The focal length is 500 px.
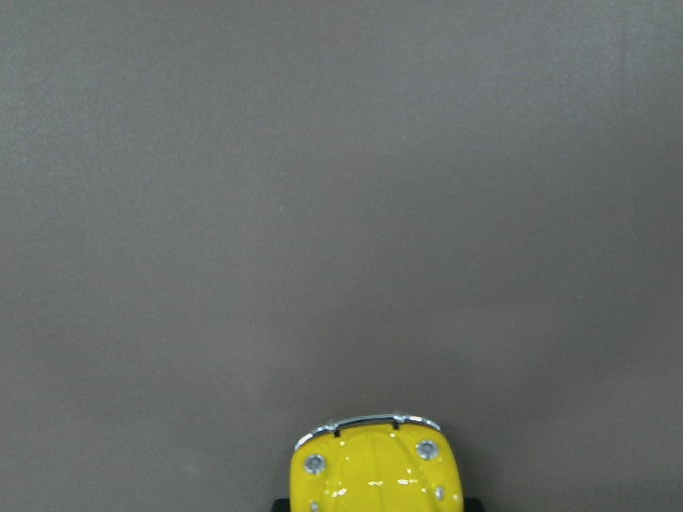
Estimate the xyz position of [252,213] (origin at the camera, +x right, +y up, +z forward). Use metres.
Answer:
(-0.029, 0.015, 0.163)

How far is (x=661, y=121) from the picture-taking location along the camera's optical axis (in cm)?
17.6

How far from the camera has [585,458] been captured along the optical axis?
169 mm

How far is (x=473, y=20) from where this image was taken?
0.17 metres

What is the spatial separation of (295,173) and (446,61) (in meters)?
0.07

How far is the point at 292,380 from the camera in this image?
16.2cm

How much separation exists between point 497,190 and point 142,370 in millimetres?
132

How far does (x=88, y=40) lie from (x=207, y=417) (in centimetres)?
12.9

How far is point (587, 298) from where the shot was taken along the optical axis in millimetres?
172

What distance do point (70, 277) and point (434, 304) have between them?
11.9 centimetres

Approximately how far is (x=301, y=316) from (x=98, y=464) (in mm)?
79

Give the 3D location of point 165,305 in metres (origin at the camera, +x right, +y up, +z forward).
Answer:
(-0.057, -0.015, 0.160)

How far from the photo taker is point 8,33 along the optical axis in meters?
0.16

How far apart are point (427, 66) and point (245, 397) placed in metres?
0.13

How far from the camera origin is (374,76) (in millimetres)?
168

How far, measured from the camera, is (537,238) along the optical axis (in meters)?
0.17

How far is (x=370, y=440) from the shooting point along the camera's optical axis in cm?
14.0

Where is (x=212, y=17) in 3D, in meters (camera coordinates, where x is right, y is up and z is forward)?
(-0.043, 0.080, 0.165)
